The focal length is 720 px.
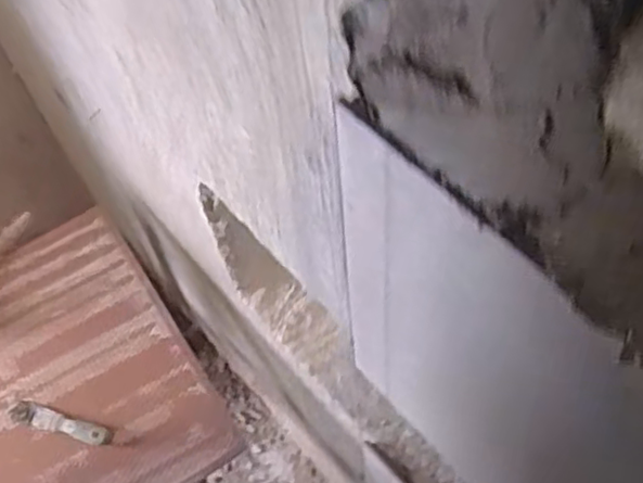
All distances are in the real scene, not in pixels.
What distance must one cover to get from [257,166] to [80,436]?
76.4 centimetres

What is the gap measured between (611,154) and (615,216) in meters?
0.03

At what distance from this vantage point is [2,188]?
6.382 feet

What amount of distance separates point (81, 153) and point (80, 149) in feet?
0.05

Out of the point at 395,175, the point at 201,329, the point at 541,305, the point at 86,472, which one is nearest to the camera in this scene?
the point at 541,305

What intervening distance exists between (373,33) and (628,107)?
0.15m

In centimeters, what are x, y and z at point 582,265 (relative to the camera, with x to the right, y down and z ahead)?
(13.1, 1.2, 35.8)

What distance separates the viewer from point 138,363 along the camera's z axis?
4.328 feet

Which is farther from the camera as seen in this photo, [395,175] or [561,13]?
[395,175]

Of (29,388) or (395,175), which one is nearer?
(395,175)

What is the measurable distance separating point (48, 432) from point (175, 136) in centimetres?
63.6

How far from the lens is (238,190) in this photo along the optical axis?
2.763ft

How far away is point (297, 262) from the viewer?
84.6 cm

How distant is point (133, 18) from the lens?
770 mm

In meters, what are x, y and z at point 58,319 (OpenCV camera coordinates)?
(-0.509, 0.151, 1.390)

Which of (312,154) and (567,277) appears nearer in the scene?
(567,277)

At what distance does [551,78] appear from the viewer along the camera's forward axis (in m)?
0.31

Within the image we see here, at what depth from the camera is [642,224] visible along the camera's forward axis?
0.32 metres

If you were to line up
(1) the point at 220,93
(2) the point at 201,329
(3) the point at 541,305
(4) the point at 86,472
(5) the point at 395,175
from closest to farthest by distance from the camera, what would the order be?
1. (3) the point at 541,305
2. (5) the point at 395,175
3. (1) the point at 220,93
4. (4) the point at 86,472
5. (2) the point at 201,329

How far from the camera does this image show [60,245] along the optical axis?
1.50 m

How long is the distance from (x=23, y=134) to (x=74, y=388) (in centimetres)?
81.8

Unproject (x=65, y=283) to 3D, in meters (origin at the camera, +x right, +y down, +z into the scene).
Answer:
(-0.507, 0.084, 1.424)

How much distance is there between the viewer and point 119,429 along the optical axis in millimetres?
1263
